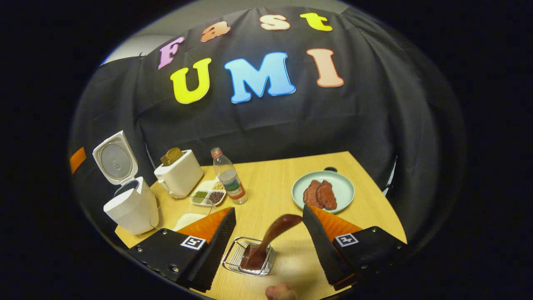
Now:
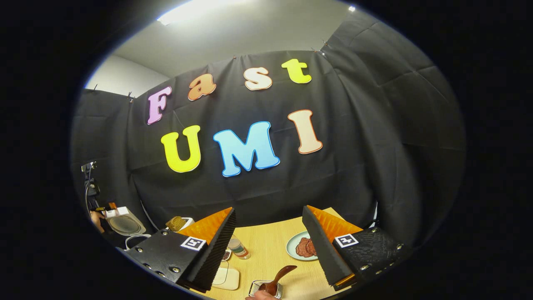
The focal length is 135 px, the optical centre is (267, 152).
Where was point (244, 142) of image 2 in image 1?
[257, 69]
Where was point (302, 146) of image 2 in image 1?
[321, 78]
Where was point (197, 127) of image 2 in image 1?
[208, 60]
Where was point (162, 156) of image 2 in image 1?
[170, 91]
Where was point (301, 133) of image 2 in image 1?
[321, 67]
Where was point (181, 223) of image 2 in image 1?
[178, 156]
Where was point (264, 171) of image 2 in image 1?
[277, 99]
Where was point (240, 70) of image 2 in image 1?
[256, 16]
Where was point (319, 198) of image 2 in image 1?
[337, 137]
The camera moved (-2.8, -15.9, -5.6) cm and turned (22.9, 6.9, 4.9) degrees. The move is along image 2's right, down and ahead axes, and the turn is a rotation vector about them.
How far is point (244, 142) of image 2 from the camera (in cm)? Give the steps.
In image 1: (257, 69)
Lens distortion: too large to triangulate
Estimated depth: about 79.5 cm
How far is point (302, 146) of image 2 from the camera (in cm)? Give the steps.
In image 1: (321, 78)
Lens distortion: too large to triangulate
Estimated depth: about 79.3 cm
